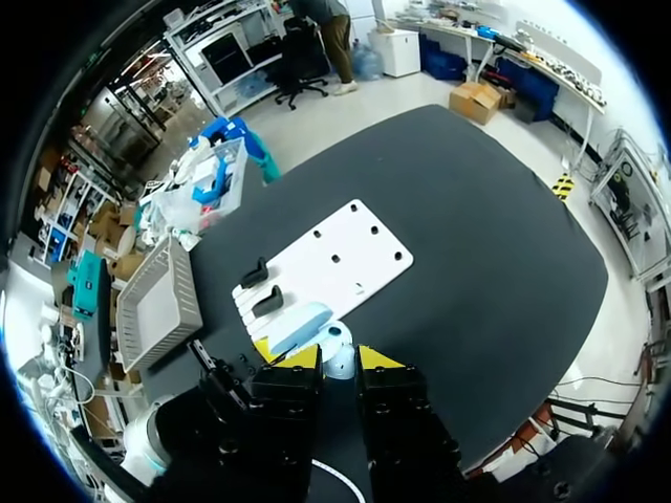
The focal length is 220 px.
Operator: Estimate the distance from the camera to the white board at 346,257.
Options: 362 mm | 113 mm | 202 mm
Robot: 362 mm
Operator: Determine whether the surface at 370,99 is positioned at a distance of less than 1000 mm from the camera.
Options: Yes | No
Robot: No
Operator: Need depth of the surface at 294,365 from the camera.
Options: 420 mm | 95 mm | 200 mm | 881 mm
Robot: 95 mm
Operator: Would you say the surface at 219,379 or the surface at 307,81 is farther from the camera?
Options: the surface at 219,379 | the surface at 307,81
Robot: the surface at 307,81
